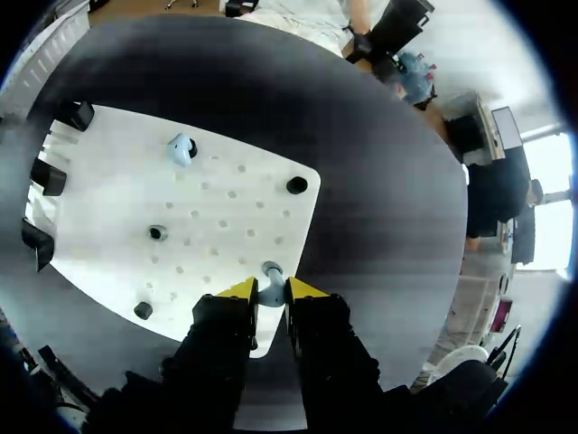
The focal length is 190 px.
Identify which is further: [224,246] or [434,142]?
[434,142]

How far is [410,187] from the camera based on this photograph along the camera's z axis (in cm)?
18.8

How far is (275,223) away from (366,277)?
10.3 centimetres

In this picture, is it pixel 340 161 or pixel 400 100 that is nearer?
pixel 340 161

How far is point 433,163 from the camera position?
214 millimetres

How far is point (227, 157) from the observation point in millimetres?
128

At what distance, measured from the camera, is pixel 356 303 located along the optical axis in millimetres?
154

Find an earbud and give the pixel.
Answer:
(272, 269)

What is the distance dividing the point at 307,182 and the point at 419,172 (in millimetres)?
181

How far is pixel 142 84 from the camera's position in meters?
0.116

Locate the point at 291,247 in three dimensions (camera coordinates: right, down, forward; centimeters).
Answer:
(0.9, 2.6, 13.5)

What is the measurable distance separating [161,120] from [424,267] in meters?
0.326

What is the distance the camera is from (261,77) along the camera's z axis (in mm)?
148

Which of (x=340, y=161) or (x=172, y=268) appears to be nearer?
(x=172, y=268)

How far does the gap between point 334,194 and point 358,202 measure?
0.027 metres

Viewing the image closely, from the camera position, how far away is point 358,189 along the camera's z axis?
163mm

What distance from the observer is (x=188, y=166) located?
0.394 ft

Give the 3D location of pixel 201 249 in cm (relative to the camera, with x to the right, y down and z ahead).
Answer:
(-5.1, 2.5, 11.8)
